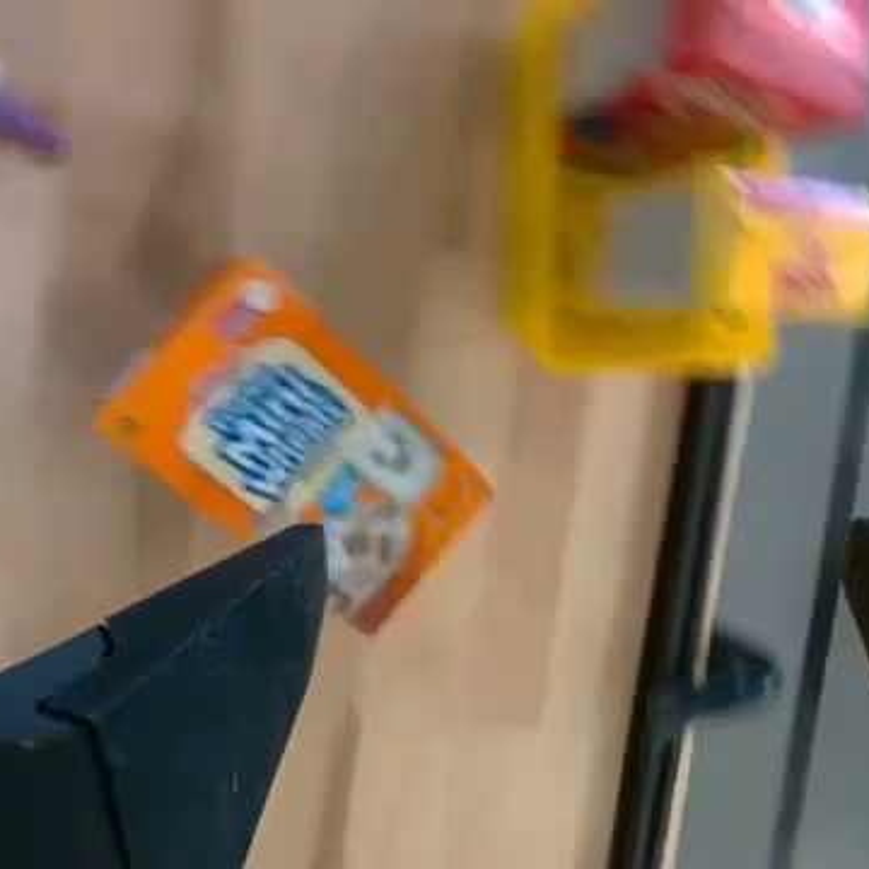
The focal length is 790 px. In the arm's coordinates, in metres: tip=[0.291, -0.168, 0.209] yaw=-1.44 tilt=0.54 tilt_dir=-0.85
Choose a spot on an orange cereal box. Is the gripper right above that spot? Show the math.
Orange cereal box: at (254, 411)
Going straight down, the gripper lands at: (330, 447)
Offset right in the image ~ -0.024 m
Offset up in the image ~ 0.012 m
Image right, in the arm's axes = (cos(yaw), sin(yaw)) = (cos(-1.44), sin(-1.44)) = (0.130, -0.991)
Image up, in the arm's axes = (-sin(yaw), cos(yaw)) = (0.991, 0.130)
Move = offset right * image right + offset up * image up = -0.024 * (0.130, -0.991) + 0.012 * (0.991, 0.130) = (0.009, 0.025) m
Target = tip + move = (0.291, -0.168) + (0.009, 0.025) = (0.300, -0.143) m
Length of the move = sqrt(0.009**2 + 0.025**2) = 0.027 m
Lined up (within 0.02 m)? 0.027 >= 0.02, so no
